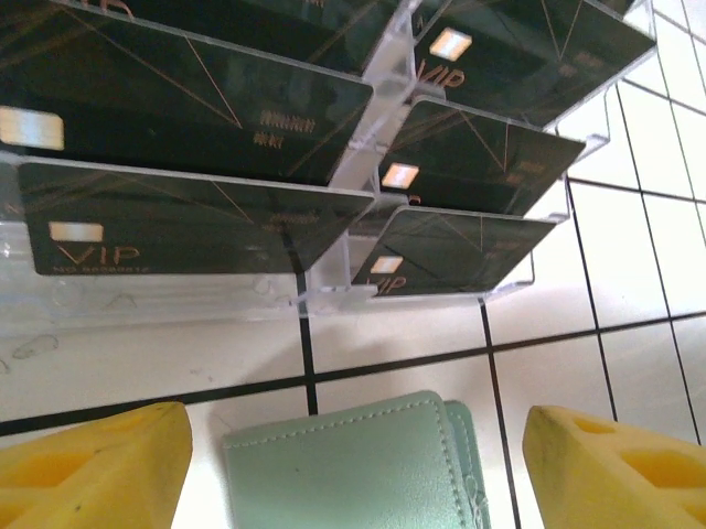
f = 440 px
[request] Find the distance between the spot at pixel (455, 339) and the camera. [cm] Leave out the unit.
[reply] 20.6
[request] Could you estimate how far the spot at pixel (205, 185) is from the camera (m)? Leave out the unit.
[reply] 0.105
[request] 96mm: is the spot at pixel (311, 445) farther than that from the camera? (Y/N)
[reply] Y.
